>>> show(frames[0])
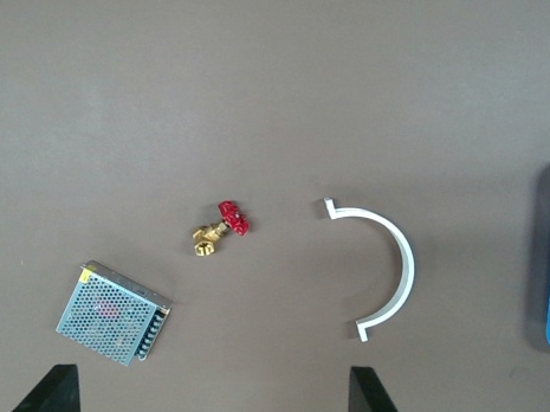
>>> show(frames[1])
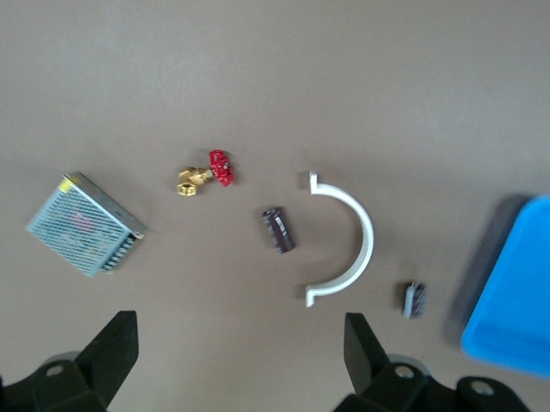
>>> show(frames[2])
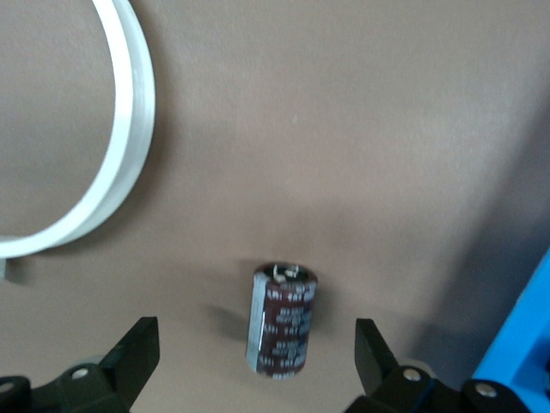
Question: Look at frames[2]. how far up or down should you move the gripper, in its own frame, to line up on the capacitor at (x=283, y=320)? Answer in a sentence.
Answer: Nudge it 0.015 m up.

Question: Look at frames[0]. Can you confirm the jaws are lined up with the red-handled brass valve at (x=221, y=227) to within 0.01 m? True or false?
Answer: false

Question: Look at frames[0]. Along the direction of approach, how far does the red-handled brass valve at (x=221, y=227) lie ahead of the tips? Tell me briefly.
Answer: Close to 0.433 m.

